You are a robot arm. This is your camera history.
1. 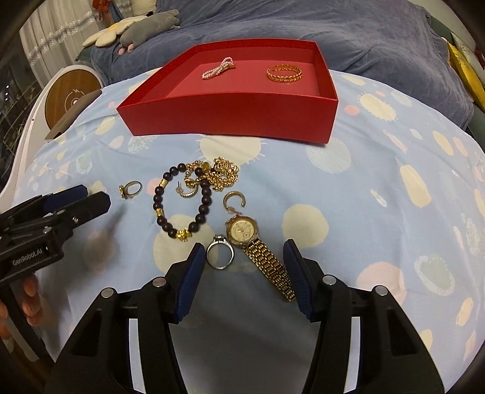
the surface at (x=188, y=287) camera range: 7.8 cm
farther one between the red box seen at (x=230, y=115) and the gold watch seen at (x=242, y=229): the red box
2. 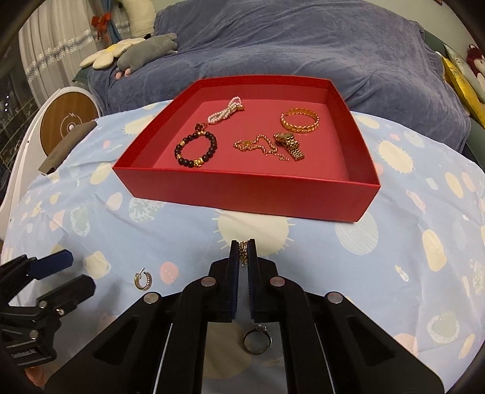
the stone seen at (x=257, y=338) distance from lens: 10.2 cm
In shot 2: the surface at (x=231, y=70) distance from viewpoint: 62.8 cm
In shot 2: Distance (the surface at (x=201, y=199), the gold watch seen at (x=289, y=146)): 11.3 cm
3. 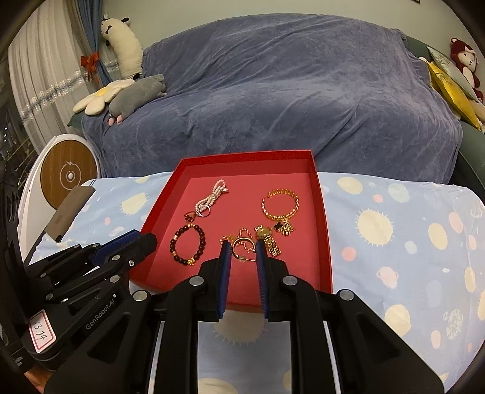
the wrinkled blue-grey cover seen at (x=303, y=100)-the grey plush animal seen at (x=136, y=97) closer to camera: the wrinkled blue-grey cover
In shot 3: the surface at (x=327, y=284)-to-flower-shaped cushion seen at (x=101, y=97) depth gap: 71.8 cm
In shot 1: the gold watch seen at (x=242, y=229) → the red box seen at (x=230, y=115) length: 10.2 cm
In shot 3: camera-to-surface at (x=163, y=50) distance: 103.4 cm
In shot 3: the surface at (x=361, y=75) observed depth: 68.9 cm
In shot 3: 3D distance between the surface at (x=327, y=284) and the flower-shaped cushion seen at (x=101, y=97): 149.1 cm
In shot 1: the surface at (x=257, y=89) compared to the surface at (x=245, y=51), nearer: the surface at (x=257, y=89)
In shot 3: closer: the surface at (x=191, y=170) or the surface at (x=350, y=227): the surface at (x=350, y=227)
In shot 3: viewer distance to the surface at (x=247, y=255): 23.7 cm
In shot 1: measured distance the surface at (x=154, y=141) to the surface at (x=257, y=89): 15.4 cm
